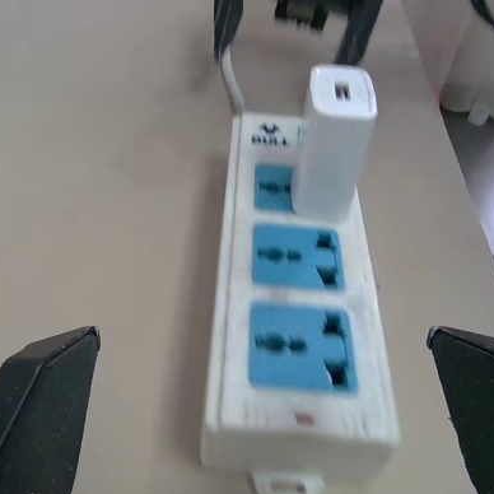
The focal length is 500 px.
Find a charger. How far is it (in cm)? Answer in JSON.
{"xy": [338, 141], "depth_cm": 16.7}
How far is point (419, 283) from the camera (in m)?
0.224
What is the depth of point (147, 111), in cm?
29.8
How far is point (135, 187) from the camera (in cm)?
25.2
